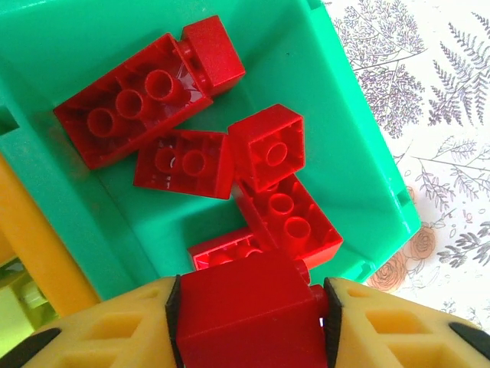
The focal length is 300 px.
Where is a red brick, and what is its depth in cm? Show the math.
Location: (245, 322)
Opposite edges: (166, 309), (325, 309)
Size in pixels = 325 - 166 = 159 px
True size ≈ 4.1 cm
Depth = focal length · true size / size in pixels = 300 · 4.1 / 159 = 7.7 cm
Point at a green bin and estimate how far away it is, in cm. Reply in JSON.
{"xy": [367, 184], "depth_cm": 13.6}
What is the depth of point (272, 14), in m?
0.128
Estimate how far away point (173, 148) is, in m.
0.150
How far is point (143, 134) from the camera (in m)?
0.134
